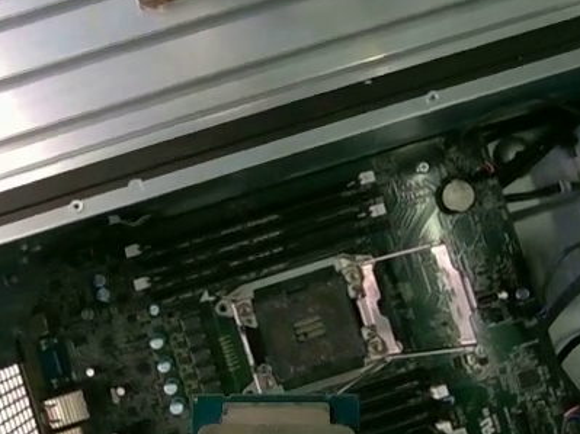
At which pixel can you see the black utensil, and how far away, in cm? black utensil not visible
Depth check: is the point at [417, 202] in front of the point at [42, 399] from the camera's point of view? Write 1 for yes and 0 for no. 0
